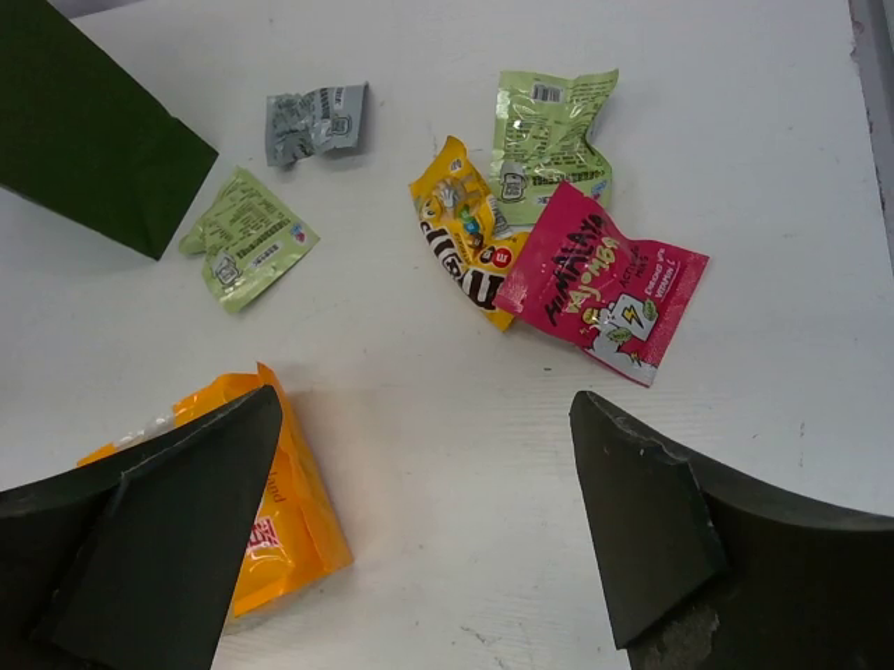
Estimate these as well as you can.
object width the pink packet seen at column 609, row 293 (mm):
70
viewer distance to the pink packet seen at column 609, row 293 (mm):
325
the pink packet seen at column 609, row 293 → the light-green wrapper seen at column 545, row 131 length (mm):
126
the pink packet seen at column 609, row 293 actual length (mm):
102
